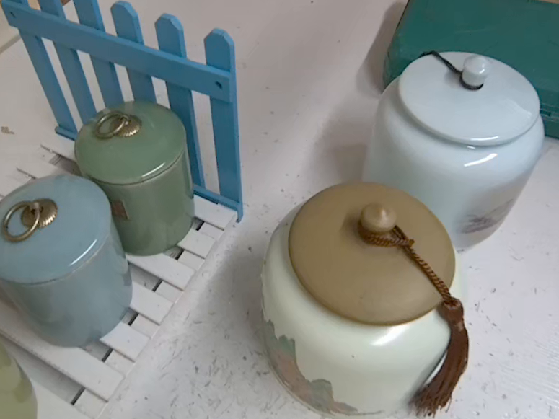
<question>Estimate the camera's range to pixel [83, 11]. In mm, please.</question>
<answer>The camera sees pixel [83, 11] at a depth of 345 mm.</answer>
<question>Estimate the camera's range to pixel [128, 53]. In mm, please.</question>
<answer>The camera sees pixel [128, 53] at a depth of 344 mm.</answer>
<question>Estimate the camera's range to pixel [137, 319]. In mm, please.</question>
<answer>The camera sees pixel [137, 319] at a depth of 352 mm.</answer>
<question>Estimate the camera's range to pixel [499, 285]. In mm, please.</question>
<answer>The camera sees pixel [499, 285] at a depth of 399 mm.</answer>
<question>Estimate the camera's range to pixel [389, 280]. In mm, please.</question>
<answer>The camera sees pixel [389, 280] at a depth of 270 mm.</answer>
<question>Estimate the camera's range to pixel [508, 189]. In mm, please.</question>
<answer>The camera sees pixel [508, 189] at a depth of 355 mm.</answer>
